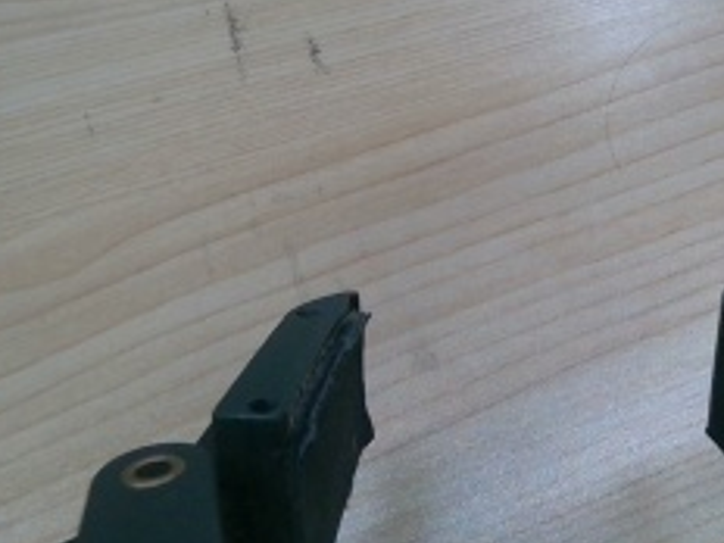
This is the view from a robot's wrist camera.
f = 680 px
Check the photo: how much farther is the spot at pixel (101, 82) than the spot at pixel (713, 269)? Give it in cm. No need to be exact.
Around 6 cm deeper.
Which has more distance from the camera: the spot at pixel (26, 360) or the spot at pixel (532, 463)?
Looks like the spot at pixel (26, 360).
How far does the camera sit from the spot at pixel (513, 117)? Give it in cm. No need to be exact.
About 18 cm from the camera.
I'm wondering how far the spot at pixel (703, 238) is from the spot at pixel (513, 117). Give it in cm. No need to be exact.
About 6 cm.
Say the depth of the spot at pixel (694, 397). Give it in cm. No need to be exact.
Maybe 13 cm.
